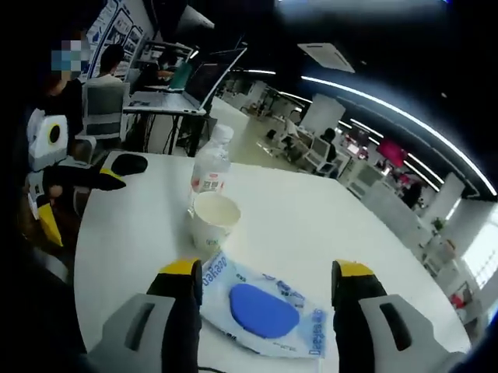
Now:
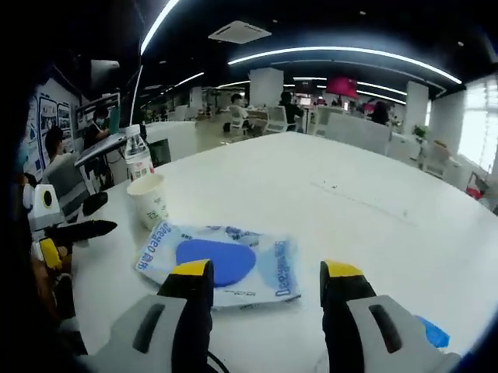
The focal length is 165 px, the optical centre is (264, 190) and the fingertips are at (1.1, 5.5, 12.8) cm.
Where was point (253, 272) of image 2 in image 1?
[295, 331]
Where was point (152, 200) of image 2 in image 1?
[222, 232]
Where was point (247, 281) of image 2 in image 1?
[290, 338]
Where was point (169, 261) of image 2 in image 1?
[222, 301]
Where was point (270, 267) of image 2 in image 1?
[308, 330]
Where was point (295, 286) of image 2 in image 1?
[324, 350]
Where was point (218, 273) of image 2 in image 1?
[265, 324]
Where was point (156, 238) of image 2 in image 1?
[212, 272]
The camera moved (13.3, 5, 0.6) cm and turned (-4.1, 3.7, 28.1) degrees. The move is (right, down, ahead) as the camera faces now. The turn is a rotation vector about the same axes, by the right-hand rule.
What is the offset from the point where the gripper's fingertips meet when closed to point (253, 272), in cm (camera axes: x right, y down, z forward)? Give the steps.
In image 1: (295, 331)
Lens distortion: too large to triangulate
Estimated depth ≈ 17.7 cm
Right of the camera ≈ -1.3 cm
Down from the camera ≈ 9.7 cm
Offset = (right, down, depth) - fingertips = (-1.3, 9.7, 17.7) - (1.1, 5.5, 12.8) = (-2.4, 4.2, 4.9) cm
Between the fingers? no
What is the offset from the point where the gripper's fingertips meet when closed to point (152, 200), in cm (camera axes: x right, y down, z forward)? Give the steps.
In image 1: (222, 232)
Lens distortion: too large to triangulate
Estimated depth ≈ 21.0 cm
Right of the camera ≈ -17.1 cm
Down from the camera ≈ 1.5 cm
Offset = (right, down, depth) - fingertips = (-17.1, 1.5, 21.0) - (1.1, 5.5, 12.8) = (-18.2, -4.0, 8.2) cm
Between the fingers? no
